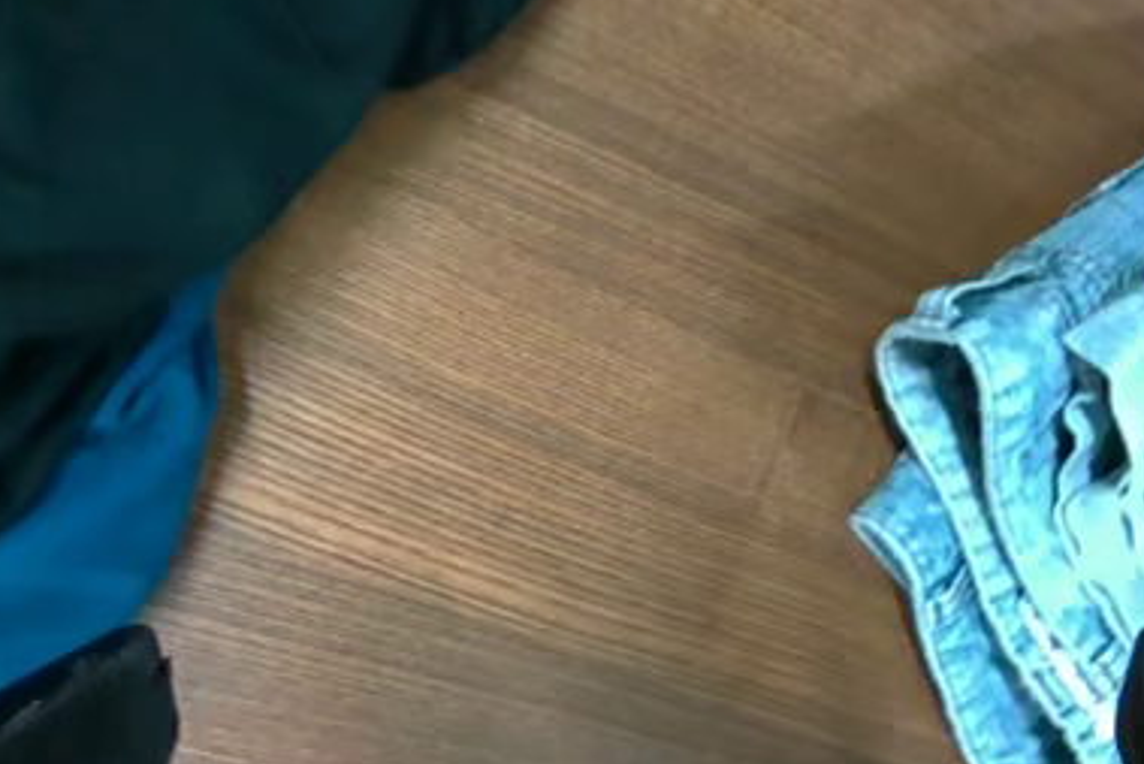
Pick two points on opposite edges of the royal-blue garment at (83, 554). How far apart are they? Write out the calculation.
Real size ≈ 3.4 cm
Opposite edges: (34, 509), (141, 607)
Size in pixels = √((141 - 34)² + (607 - 509)²) = 145 px
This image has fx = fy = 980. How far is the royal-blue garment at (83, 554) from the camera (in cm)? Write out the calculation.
Distance = focal length × real size / size in pixels = 980 × 3.4 / 145 = 23.0 cm
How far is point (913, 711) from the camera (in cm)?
33.0
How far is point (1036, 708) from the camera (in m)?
0.328
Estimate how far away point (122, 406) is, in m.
0.216
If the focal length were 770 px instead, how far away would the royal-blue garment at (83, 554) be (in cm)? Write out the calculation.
Distance = focal length × real size / size in pixels = 770 × 3.4 / 145 = 18.1 cm
